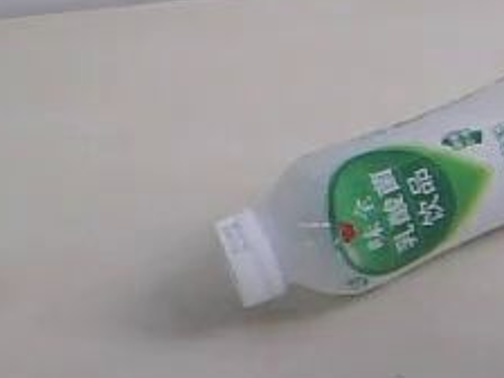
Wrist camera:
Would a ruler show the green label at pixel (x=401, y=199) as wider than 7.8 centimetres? no
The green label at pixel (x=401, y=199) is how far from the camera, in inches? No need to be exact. 18 inches from the camera.
